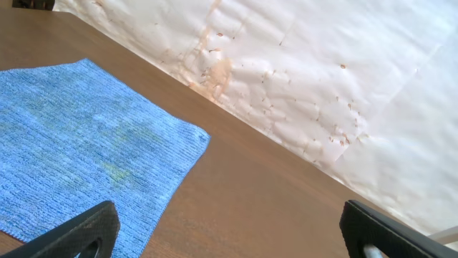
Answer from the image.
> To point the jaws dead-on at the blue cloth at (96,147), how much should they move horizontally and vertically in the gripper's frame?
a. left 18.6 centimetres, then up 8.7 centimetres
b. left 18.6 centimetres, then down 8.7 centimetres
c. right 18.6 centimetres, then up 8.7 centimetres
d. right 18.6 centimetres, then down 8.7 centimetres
b
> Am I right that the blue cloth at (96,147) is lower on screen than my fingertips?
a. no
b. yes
a
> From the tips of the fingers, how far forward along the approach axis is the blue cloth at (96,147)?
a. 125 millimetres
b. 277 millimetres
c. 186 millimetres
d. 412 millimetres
c
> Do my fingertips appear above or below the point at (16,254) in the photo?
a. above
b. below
a
